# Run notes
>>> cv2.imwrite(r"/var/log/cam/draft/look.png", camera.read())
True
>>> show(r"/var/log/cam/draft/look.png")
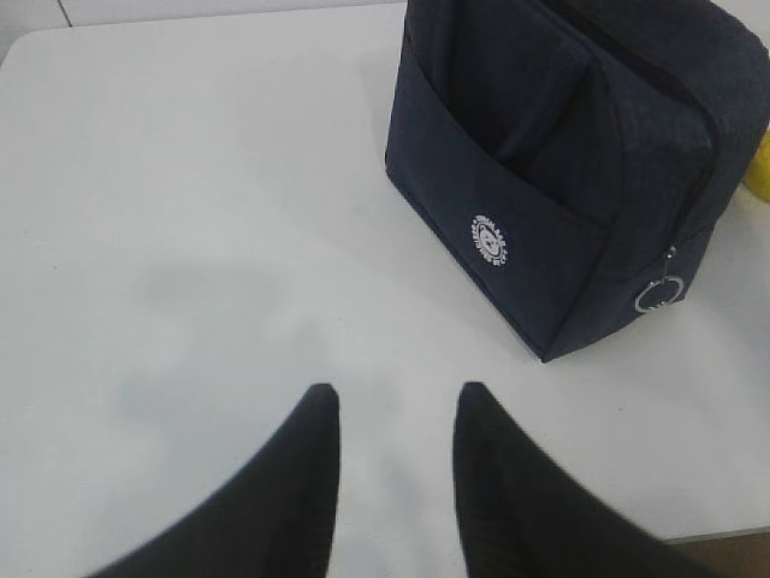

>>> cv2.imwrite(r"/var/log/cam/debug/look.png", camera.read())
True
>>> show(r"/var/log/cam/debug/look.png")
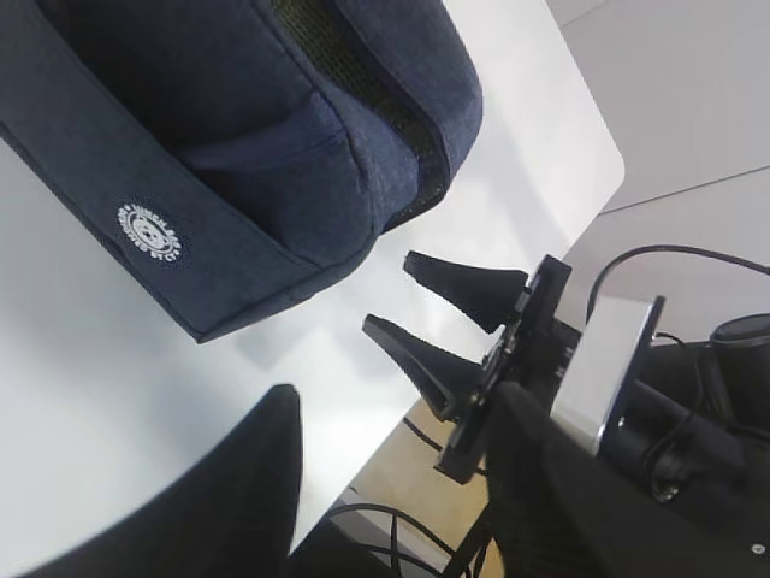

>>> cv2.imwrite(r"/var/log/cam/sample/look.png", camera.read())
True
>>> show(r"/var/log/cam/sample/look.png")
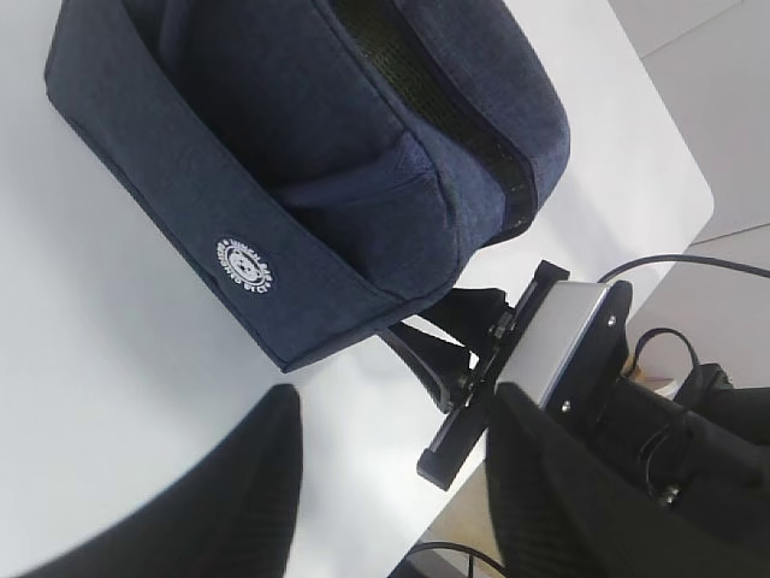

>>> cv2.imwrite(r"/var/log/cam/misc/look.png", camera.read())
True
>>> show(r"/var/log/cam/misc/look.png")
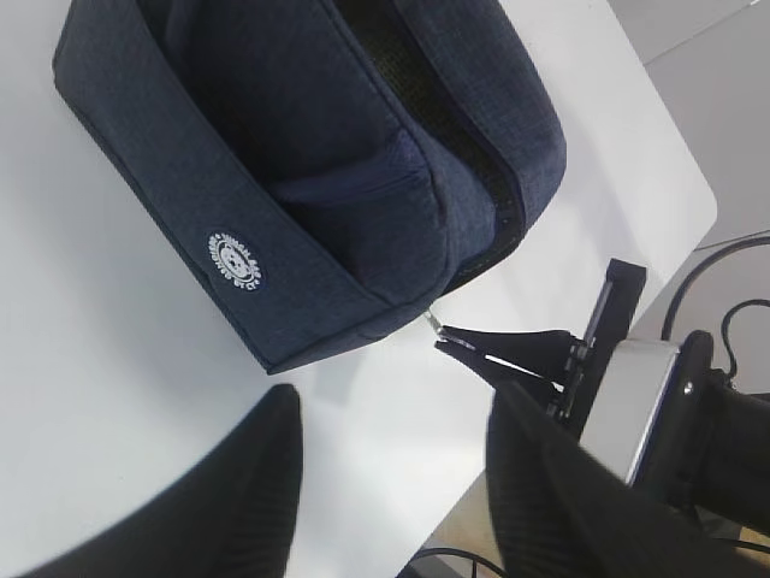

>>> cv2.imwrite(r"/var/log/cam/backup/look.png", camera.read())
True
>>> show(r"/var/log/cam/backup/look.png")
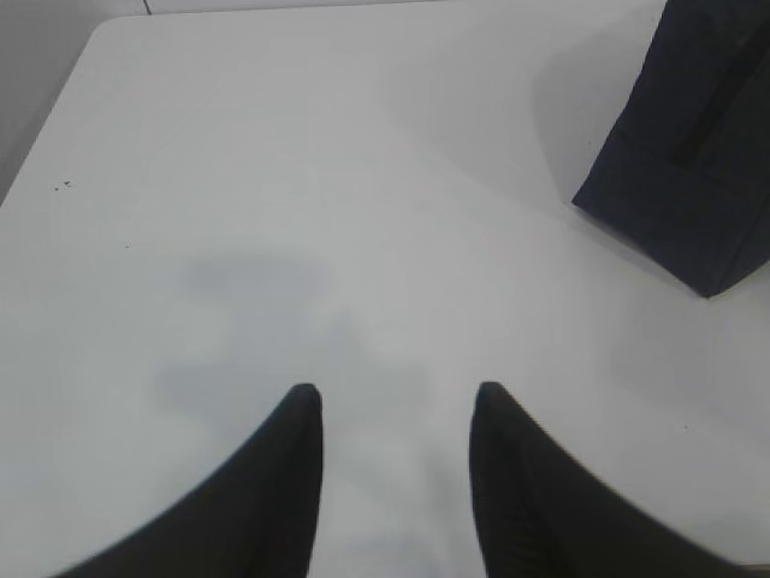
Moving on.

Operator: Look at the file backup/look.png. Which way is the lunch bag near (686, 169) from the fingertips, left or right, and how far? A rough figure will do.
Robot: 18 cm right
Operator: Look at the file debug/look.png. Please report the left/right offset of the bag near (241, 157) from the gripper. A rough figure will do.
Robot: 6 cm left
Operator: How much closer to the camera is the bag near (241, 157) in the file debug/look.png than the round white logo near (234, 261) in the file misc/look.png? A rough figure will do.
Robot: 7 cm
